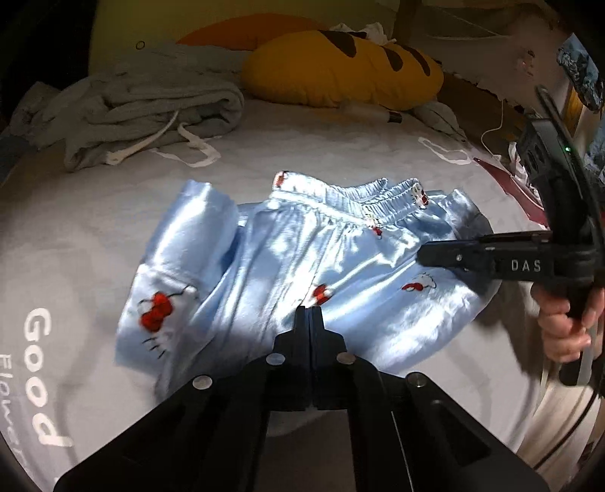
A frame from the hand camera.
yellow plush pillow pixel: (340, 72)
the surface at (445, 323) distance to camera: 0.112 meters
